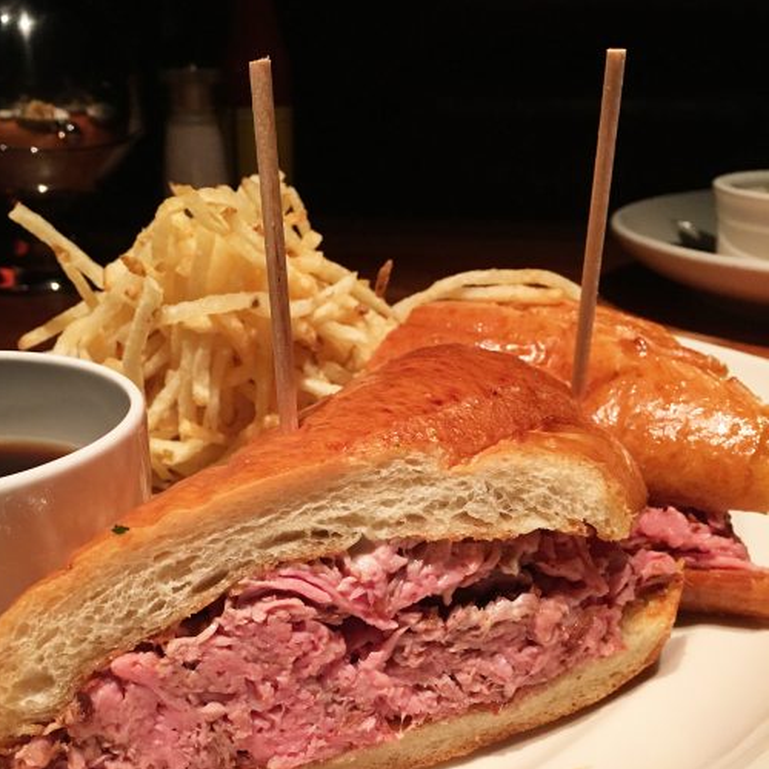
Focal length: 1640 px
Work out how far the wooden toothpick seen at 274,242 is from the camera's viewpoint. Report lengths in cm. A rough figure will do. 31 centimetres
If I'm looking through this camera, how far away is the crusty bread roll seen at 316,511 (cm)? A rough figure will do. 28 centimetres
